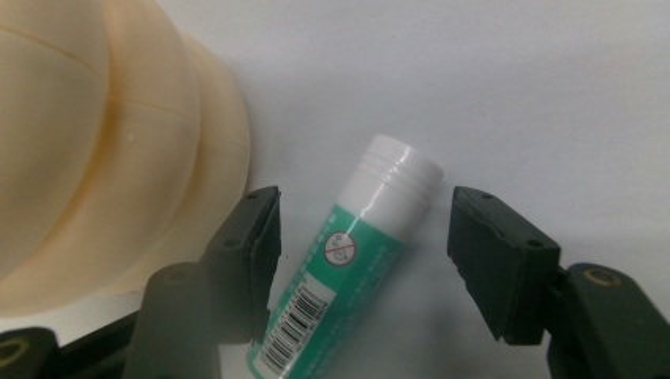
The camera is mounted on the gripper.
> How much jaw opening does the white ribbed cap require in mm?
24
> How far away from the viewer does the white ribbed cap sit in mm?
98
